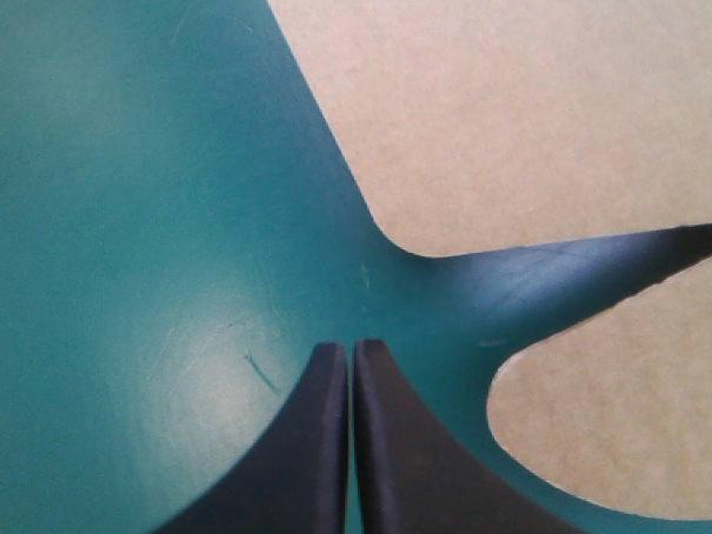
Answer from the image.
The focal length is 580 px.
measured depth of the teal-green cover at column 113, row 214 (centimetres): 22.6
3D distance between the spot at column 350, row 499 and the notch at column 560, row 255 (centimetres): 11.3
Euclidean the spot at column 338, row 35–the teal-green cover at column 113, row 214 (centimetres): 11.0
